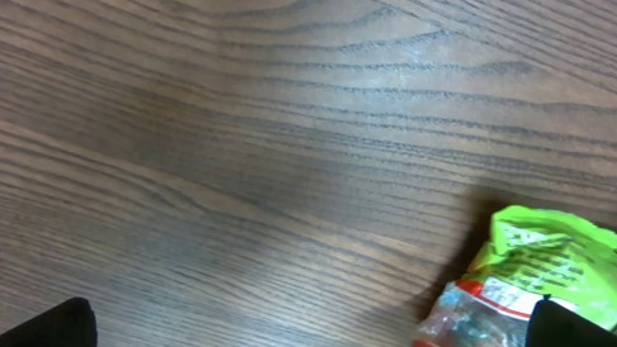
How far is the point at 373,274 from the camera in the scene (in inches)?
9.74

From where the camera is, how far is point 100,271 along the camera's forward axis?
9.33 inches

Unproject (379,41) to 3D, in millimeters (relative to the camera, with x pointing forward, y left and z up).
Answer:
(218, -37, 70)

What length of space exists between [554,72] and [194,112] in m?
0.198

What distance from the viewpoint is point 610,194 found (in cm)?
24.5

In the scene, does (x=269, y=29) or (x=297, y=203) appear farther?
(x=297, y=203)

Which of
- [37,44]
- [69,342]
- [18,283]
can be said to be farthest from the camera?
[18,283]

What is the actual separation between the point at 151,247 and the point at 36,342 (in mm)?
169

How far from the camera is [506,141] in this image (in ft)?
0.767

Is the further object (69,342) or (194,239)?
(194,239)

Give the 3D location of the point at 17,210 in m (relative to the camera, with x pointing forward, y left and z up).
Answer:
(0.226, 0.163, -0.021)

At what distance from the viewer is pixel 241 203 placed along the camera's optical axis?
9.16 inches

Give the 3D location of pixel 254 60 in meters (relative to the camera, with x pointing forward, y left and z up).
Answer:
(0.216, 0.029, 0.059)

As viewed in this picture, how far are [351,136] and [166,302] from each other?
0.147 m

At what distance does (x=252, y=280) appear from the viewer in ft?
0.800

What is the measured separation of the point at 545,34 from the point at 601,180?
9.4 centimetres

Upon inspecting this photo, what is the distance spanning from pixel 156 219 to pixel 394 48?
0.162 metres

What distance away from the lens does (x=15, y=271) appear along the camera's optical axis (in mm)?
234

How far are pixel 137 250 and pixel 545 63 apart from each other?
9.90 inches

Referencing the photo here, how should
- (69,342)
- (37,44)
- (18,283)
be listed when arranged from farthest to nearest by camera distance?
1. (18,283)
2. (37,44)
3. (69,342)

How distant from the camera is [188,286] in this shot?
242 mm

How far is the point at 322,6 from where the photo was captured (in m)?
0.212

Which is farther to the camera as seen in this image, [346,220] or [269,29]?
[346,220]
